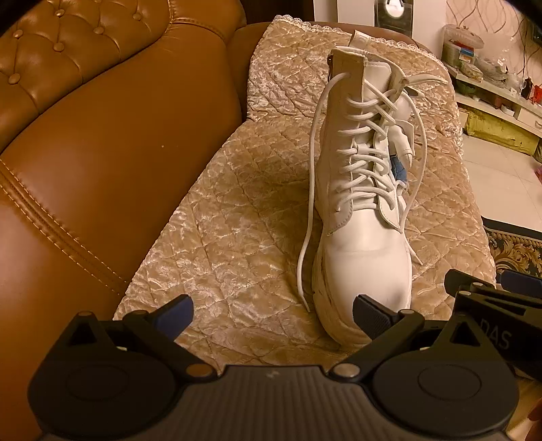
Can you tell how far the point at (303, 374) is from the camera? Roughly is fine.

6 centimetres

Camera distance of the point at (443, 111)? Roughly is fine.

45 centimetres

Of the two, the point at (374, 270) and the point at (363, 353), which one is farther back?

The point at (374, 270)

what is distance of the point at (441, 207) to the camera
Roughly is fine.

32 centimetres

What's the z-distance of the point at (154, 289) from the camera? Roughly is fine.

28 centimetres

